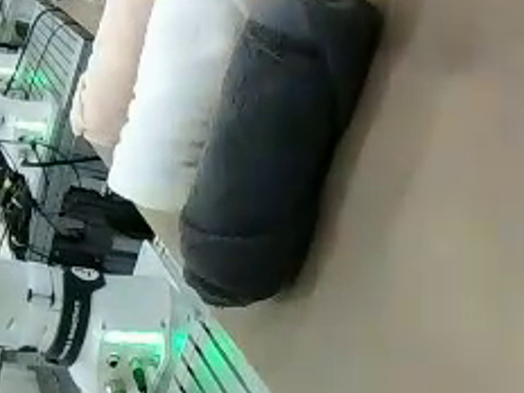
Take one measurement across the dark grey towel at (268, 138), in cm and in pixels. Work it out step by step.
Real size ≈ 7.1 cm
Edge pixels: (218, 122), (329, 159)
Apparent size = sqrt((329 - 218)^2 + (159 - 122)^2) = 117 px
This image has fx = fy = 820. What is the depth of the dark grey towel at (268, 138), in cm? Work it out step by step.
Depth = focal length * real size / apparent size = 820 * 7.1 / 117 = 49.8 cm
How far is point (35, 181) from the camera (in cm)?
210.6
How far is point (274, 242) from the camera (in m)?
0.49
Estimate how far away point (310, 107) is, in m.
0.47
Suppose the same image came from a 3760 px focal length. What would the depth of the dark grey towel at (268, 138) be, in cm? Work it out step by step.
Depth = focal length * real size / apparent size = 3760 * 7.1 / 117 = 228.2 cm
